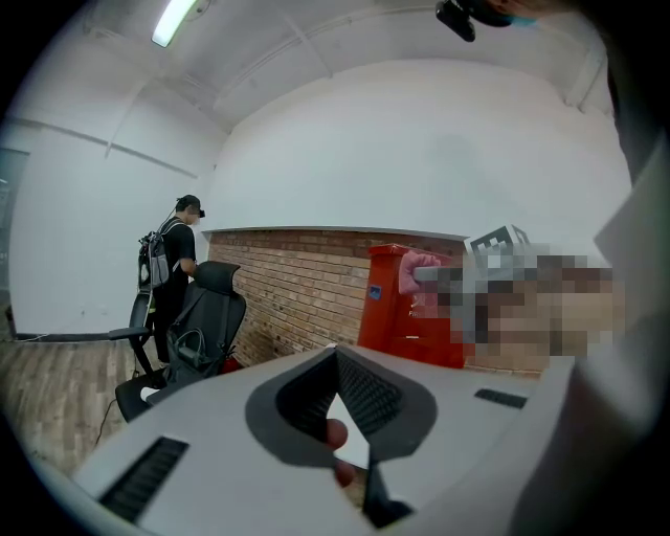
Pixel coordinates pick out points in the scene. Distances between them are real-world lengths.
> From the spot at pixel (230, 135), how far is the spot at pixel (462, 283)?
312.1 cm
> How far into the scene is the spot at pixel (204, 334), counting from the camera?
67.1 cm
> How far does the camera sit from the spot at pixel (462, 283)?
18.2 cm
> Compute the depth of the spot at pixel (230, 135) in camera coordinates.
174.7 cm
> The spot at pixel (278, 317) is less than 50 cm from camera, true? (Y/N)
N
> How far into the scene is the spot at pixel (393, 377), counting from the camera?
6.6 cm
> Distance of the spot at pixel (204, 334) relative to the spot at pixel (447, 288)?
102.9 cm
